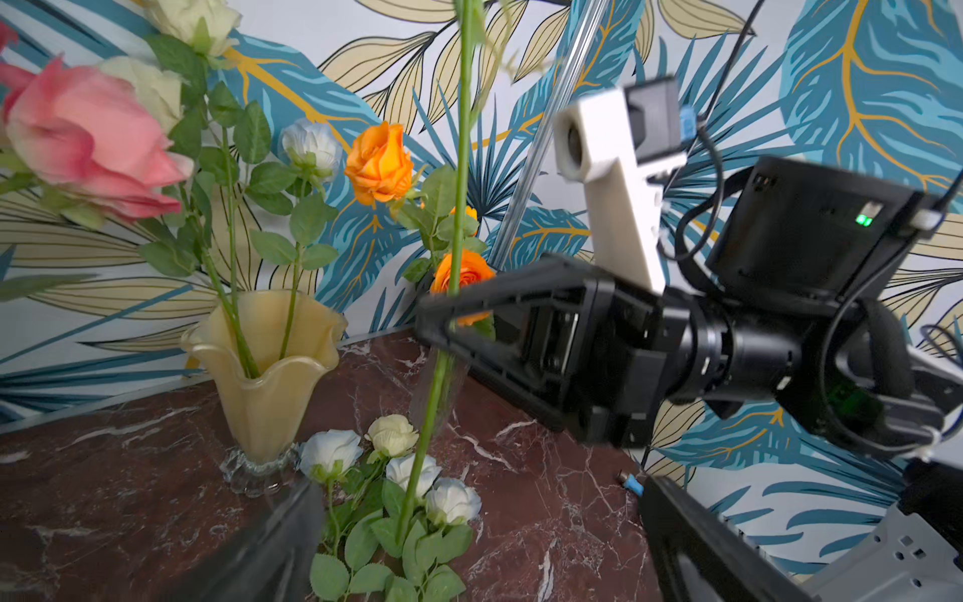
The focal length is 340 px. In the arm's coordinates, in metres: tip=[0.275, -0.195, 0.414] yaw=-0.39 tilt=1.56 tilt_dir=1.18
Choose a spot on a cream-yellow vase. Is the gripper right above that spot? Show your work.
Cream-yellow vase: pixel (266, 404)
Going straight down, the gripper lands: below the picture
Offset right in the picture ~ -0.151 m
Offset up in the picture ~ 0.201 m
Picture right, in the arm's axes = (cos(yaw), sin(yaw)) = (cos(-0.39), sin(-0.39)) = (0.925, -0.380)
Picture up, in the arm's axes = (-sin(yaw), cos(yaw)) = (0.380, 0.925)
Move = offset right * picture right + offset up * picture up = -0.151 * (0.925, -0.380) + 0.201 * (0.380, 0.925) = (-0.063, 0.243) m
New position = tip + move = (0.275, -0.195) + (-0.063, 0.243) = (0.212, 0.048) m
Length of the move = sqrt((-0.063)**2 + 0.243**2) = 0.251 m
Lined up (within 0.02 m)? 0.251 >= 0.02, so no
